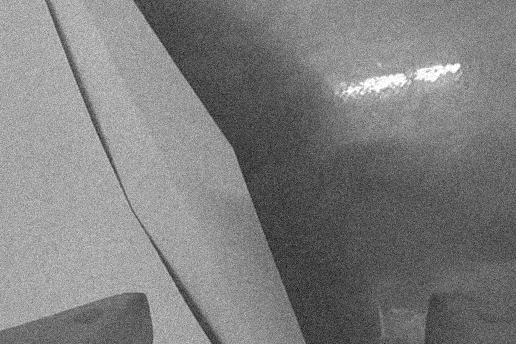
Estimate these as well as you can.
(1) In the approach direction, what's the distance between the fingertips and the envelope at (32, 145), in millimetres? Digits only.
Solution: 74
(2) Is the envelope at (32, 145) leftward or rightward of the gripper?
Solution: left
